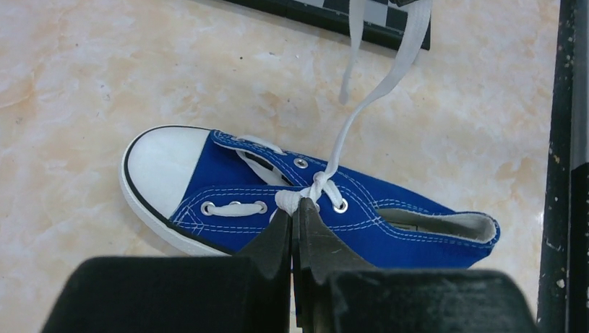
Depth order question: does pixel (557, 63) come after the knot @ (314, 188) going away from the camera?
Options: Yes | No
Yes
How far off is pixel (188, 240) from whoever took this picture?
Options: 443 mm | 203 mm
203 mm
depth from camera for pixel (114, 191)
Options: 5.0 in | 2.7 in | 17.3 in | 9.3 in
9.3 in
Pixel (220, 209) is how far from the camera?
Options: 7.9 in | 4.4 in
7.9 in
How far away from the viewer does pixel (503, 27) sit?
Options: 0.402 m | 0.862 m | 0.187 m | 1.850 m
0.402 m
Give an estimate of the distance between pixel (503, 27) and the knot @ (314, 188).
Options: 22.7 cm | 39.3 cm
39.3 cm
